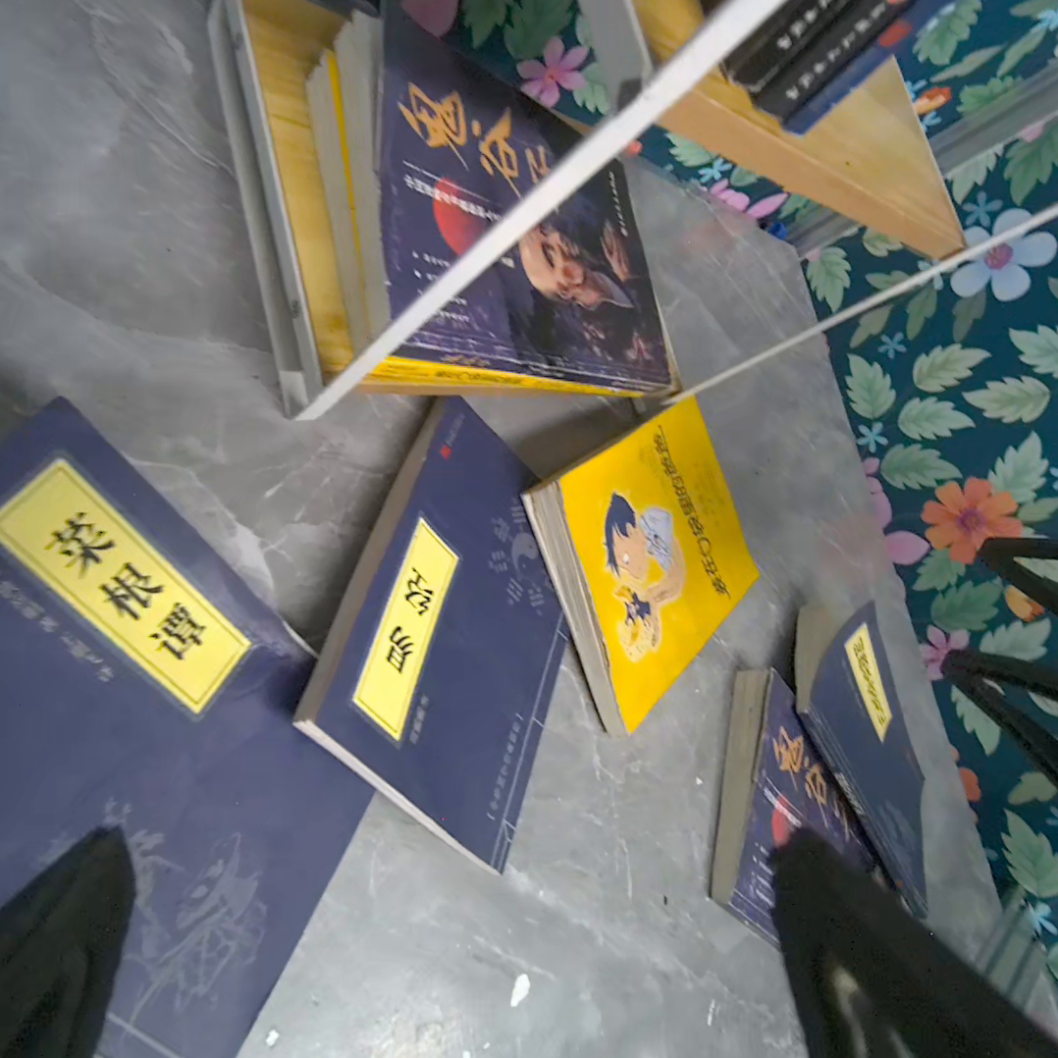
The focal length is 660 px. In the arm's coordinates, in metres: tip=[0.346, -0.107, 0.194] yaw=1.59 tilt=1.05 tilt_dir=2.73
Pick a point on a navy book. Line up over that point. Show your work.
Navy book: pixel (40, 678)
Where the gripper would land: (133, 850)
Error right in the picture: about -0.041 m
Error up in the picture: about 0.047 m
Picture right, in the arm's axes = (cos(yaw), sin(yaw)) = (cos(1.59), sin(1.59)) = (-0.019, 1.000)
Picture up, in the arm's axes = (-sin(yaw), cos(yaw)) = (-1.000, -0.019)
Move = error right * picture right + error up * picture up = -0.041 * (-0.019, 1.000) + 0.047 * (-1.000, -0.019) = (-0.046, -0.042) m
Target = tip + move = (0.346, -0.107) + (-0.046, -0.042) = (0.300, -0.149) m
Length of the move = sqrt((-0.046)^2 + (-0.042)^2) = 0.062 m
Lined up already (within 0.02 m)? 0.062 >= 0.02, so no
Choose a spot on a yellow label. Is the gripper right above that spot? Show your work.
Yellow label: pixel (60, 527)
Where the gripper would land: (133, 850)
Error right in the picture: about -0.047 m
Error up in the picture: about 0.091 m
Picture right, in the arm's axes = (cos(yaw), sin(yaw)) = (cos(1.59), sin(1.59)) = (-0.019, 1.000)
Picture up, in the arm's axes = (-sin(yaw), cos(yaw)) = (-1.000, -0.019)
Move = error right * picture right + error up * picture up = -0.047 * (-0.019, 1.000) + 0.091 * (-1.000, -0.019) = (-0.090, -0.049) m
Target = tip + move = (0.346, -0.107) + (-0.090, -0.049) = (0.256, -0.156) m
Length of the move = sqrt((-0.090)^2 + (-0.049)^2) = 0.102 m
Lined up (within 0.02 m)? 0.102 >= 0.02, so no
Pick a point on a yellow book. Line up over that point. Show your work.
Yellow book: pixel (636, 519)
Where the gripper would land: (133, 850)
Error right in the picture: about 0.255 m
Error up in the picture: about 0.169 m
Picture right, in the arm's axes = (cos(yaw), sin(yaw)) = (cos(1.59), sin(1.59)) = (-0.019, 1.000)
Picture up, in the arm's axes = (-sin(yaw), cos(yaw)) = (-1.000, -0.019)
Move = error right * picture right + error up * picture up = 0.255 * (-0.019, 1.000) + 0.169 * (-1.000, -0.019) = (-0.174, 0.252) m
Target = tip + move = (0.346, -0.107) + (-0.174, 0.252) = (0.172, 0.145) m
Length of the move = sqrt((-0.174)^2 + 0.252^2) = 0.306 m
Lined up already (within 0.02 m)? 0.306 >= 0.02, so no
